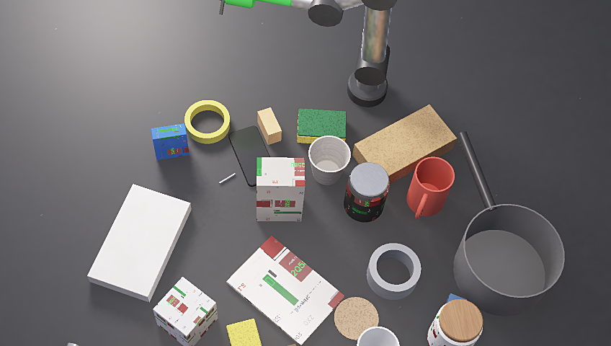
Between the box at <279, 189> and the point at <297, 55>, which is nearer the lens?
box at <279, 189>
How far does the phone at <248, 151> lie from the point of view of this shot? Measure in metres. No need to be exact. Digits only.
1.9
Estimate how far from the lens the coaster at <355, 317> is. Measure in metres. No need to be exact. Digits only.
1.8
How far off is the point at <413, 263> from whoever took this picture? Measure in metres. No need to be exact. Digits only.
1.8
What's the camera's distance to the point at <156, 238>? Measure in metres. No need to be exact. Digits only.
1.8
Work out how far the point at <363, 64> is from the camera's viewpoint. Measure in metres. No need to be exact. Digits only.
1.9
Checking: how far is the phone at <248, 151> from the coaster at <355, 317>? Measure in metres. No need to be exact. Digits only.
0.4
